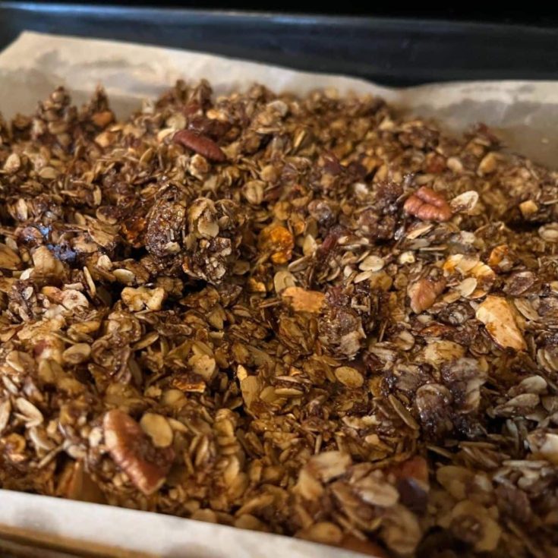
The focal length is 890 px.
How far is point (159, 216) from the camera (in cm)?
31.1
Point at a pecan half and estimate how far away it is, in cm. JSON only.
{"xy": [136, 452], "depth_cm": 25.8}
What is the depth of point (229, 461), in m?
0.27
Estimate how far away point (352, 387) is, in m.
0.31
